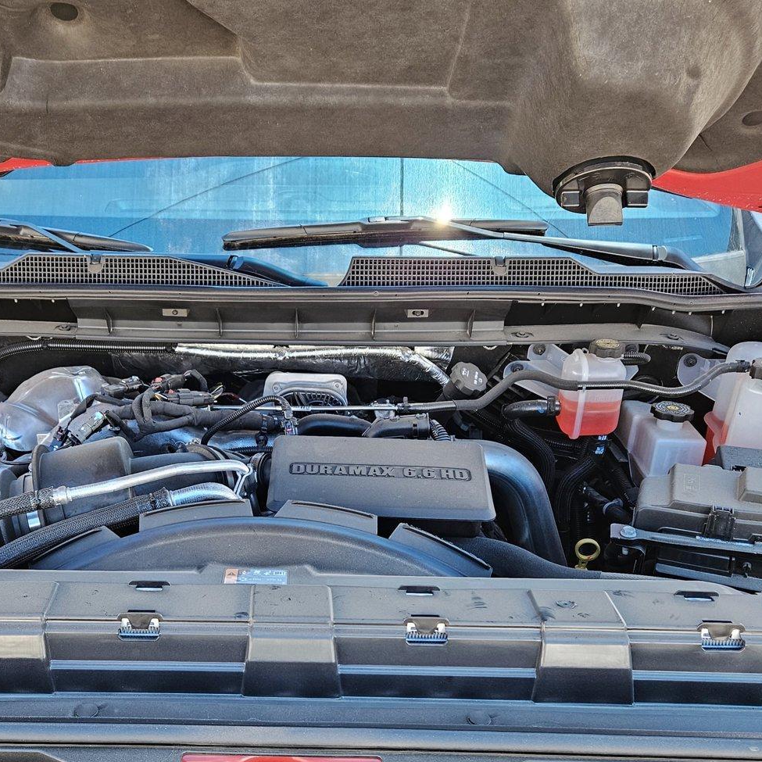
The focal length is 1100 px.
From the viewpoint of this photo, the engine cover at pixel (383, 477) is 137 cm away.
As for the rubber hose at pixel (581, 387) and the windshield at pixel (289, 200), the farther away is the windshield.
